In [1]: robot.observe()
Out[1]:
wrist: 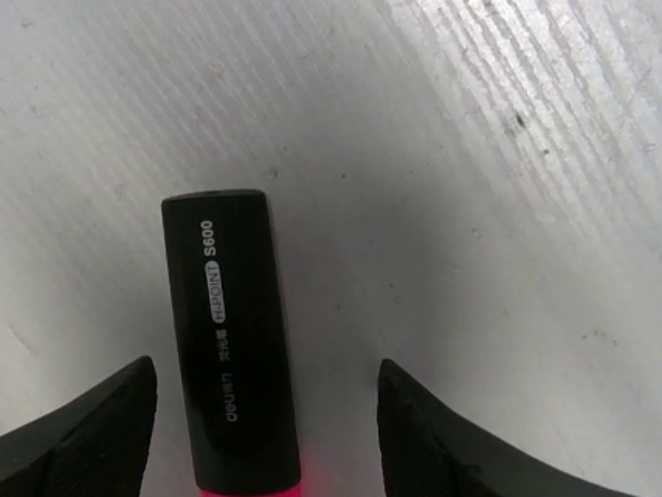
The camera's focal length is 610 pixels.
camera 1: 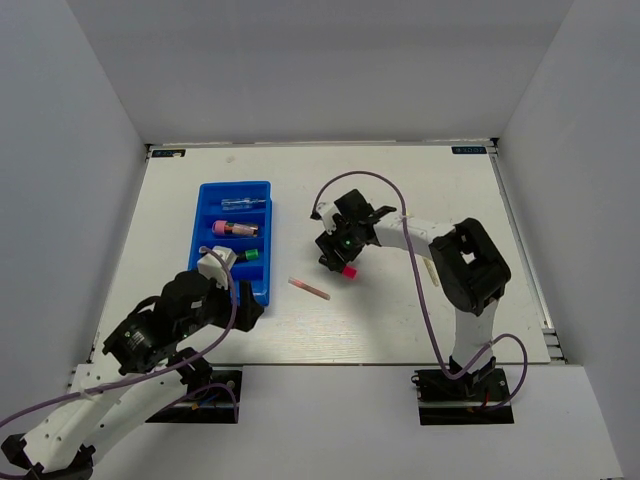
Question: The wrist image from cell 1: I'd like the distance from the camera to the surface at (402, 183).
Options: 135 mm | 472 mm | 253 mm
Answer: 135 mm

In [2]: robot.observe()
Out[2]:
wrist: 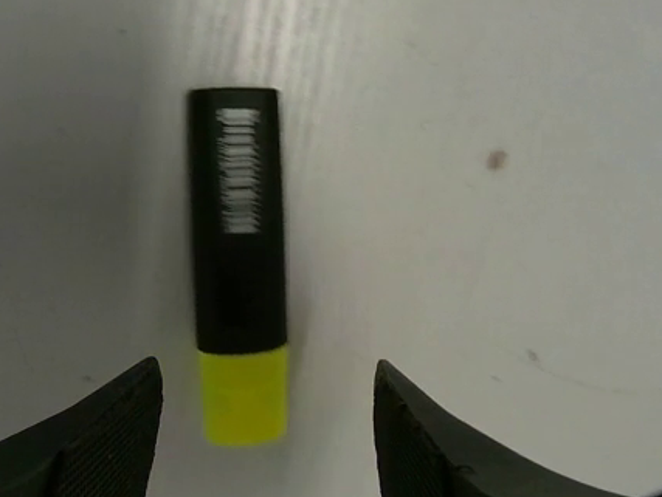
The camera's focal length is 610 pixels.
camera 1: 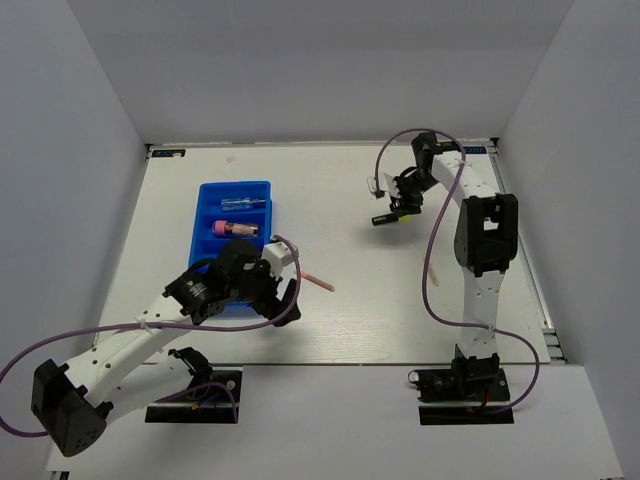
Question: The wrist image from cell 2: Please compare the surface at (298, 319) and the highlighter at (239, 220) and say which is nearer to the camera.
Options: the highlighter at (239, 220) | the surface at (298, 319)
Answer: the highlighter at (239, 220)

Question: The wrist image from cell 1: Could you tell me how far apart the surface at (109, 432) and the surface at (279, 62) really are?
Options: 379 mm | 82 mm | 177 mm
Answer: 82 mm

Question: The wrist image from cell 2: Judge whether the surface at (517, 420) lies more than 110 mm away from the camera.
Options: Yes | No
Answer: Yes

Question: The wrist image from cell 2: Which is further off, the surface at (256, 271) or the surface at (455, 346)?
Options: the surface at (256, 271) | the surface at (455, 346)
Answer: the surface at (455, 346)

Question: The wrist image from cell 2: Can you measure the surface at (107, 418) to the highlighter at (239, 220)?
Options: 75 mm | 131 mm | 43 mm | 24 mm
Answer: 75 mm

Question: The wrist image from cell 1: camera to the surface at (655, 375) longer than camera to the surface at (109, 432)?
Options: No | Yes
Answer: Yes

